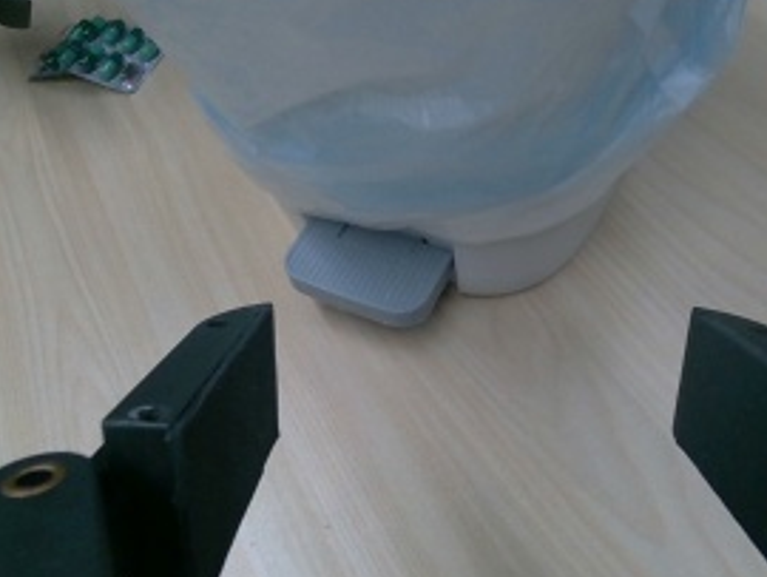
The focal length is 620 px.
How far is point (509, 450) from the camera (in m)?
0.240
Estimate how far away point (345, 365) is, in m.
0.266
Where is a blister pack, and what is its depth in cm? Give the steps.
Pixel: (98, 52)
Opposite edges: (56, 48), (158, 61)
Size in pixels = √((158 − 56)² + (61 − 48)²) = 103 px
Physical size ≈ 6.3 cm
Depth = focal length × physical size ÷ size in pixels = 620 × 6.3 ÷ 103 = 37.9 cm
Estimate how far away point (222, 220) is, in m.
0.317
